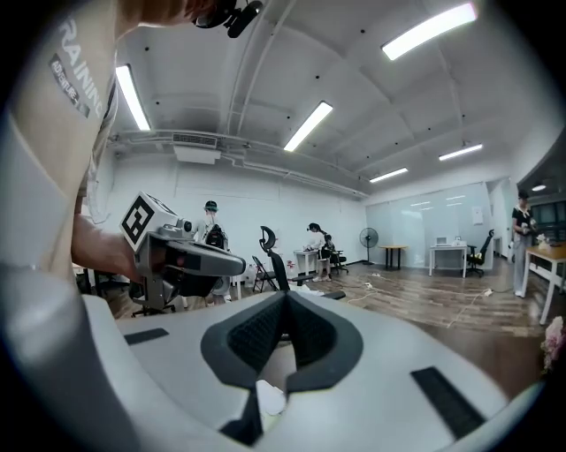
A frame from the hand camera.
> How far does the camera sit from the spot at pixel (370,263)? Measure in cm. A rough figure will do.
453cm
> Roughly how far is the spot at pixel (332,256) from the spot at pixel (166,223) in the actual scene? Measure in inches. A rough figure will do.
151in
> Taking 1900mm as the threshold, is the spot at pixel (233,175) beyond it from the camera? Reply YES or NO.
YES
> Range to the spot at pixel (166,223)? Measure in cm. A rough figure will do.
15cm
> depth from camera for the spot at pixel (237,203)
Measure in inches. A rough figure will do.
124in
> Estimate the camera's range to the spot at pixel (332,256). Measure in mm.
3584mm
